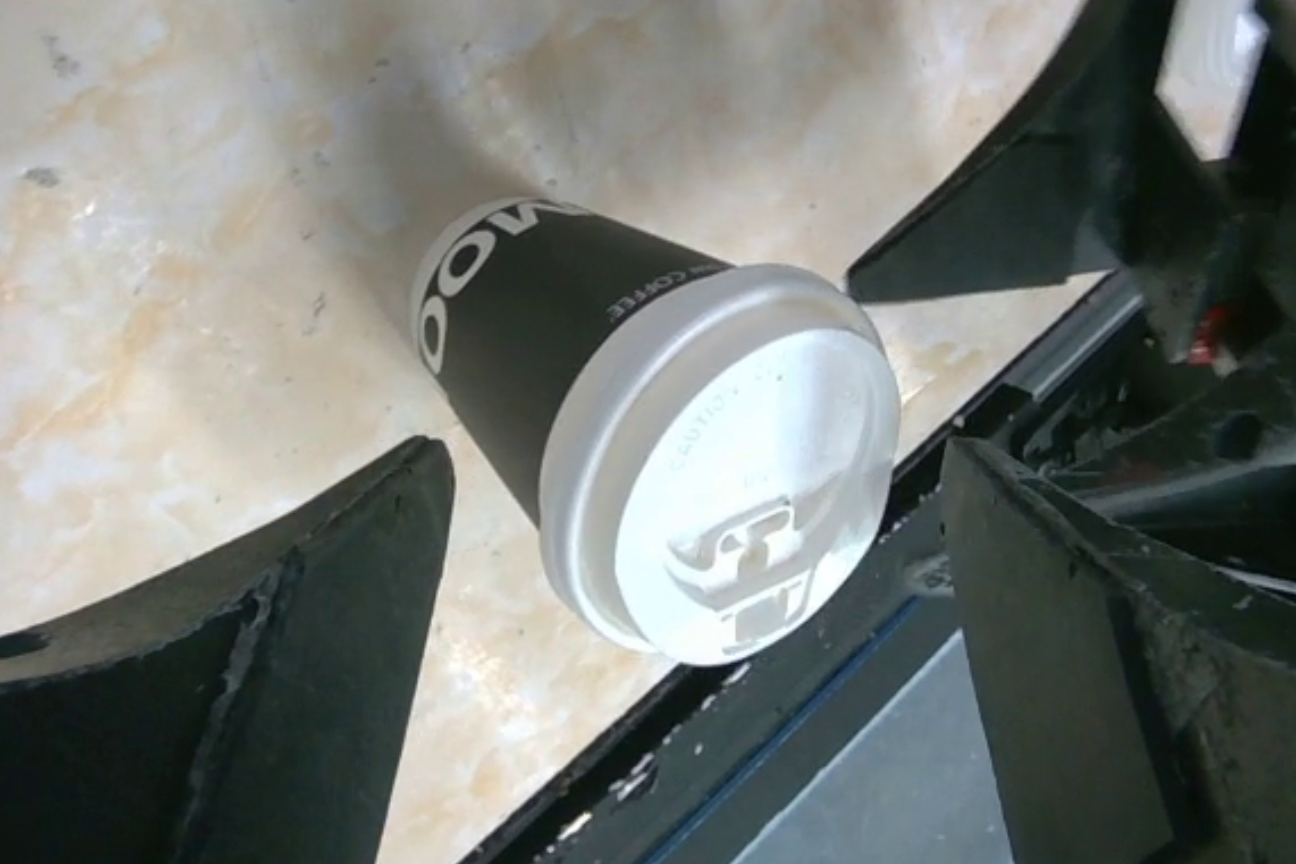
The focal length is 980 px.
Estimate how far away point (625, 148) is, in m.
0.294
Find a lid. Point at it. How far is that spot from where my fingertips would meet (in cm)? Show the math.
Where the fingertips would meet: pixel (692, 459), depth: about 14.9 cm
Lid: pixel (720, 456), depth: about 19.2 cm
Forward = object depth - fingertip depth = 19.2 - 14.9 = 4.3 cm
Right of the fingertips: about 0.5 cm
Down from the fingertips: about 0.5 cm
Straight-line distance = sqrt(forward^2 + right^2 + down^2) = sqrt(4.3^2 + 0.5^2 + 0.5^2) = 4.4 cm
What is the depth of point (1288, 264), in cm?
19.8
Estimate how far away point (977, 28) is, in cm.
37.1
